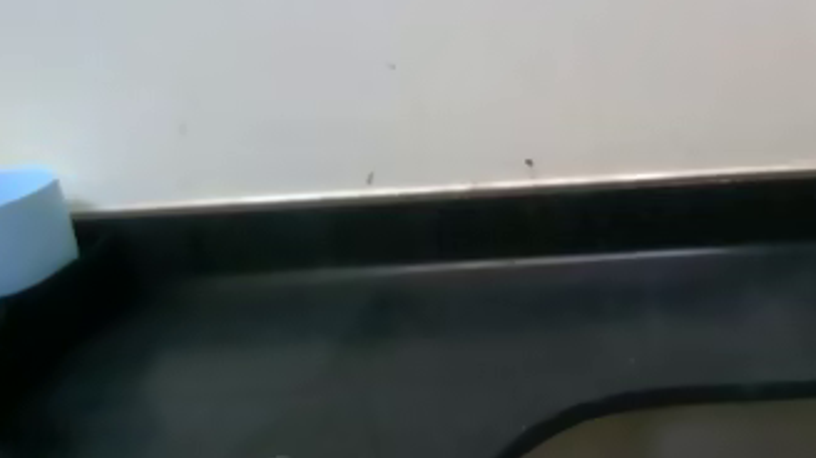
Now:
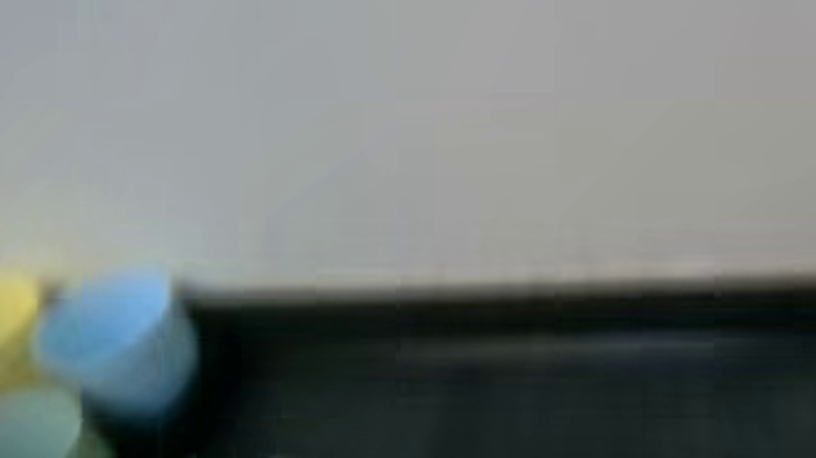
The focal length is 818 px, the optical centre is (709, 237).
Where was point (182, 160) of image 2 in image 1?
[98, 25]
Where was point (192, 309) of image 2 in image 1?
[80, 217]
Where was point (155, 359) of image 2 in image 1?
[12, 238]
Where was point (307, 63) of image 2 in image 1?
out of view
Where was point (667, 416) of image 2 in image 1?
[613, 310]
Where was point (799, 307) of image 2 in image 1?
[765, 211]
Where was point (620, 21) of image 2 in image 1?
out of view
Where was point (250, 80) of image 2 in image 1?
out of view
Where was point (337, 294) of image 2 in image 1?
[249, 206]
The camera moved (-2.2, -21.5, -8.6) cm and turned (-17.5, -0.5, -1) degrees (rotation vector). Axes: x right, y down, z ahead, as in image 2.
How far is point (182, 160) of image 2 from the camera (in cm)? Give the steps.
Match in image 1: (98, 25)
Lens distortion: small
With the camera's turn undone = (98, 25) rotated by (17.5, 0.5, 1) degrees = (29, -285)
Shift in y = -285 - 160 = -445 px
Pixels from centre = -285 - 237 = -522 px
Depth = (focal length * move down - pixels from centre * move ahead) / shift = (818 * (-21.5) - (-522) * (-8.6)) / (-445) = (-17587 - 4489.2) / (-445) = -22076.2 / (-445) = 49.6 cm
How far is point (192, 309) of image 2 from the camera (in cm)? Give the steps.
Match in image 1: (80, 217)
Lens distortion: small
With the camera's turn undone = (80, 217) rotated by (17.5, 0.5, 1) degrees = (58, -54)
Shift in y = -54 - 309 = -363 px
Pixels from centre = -54 - 237 = -291 px
Depth = (focal length * move down - pixels from centre * move ahead) / shift = (818 * (-21.5) - (-291) * (-8.6)) / (-363) = (-17587 - 2502.6) / (-363) = -20089.6 / (-363) = 55.3 cm
